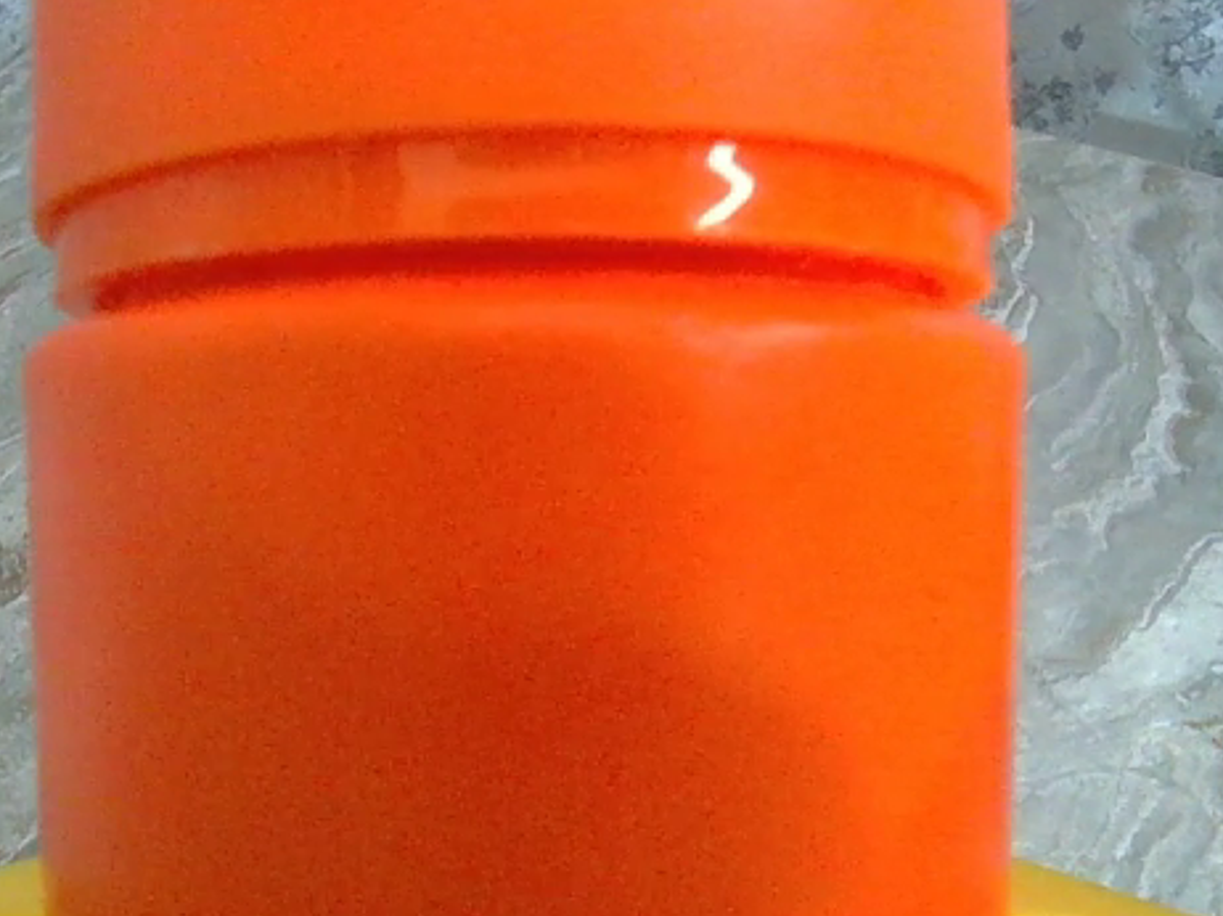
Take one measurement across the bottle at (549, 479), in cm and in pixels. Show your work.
Real span ≈ 5.4 cm
Opposite edges: (30, 479), (1017, 479)
Span in pixels = 1017 - 30 = 987 px
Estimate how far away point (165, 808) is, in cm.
5.1
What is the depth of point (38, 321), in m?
0.44
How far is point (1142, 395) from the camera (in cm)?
42.8
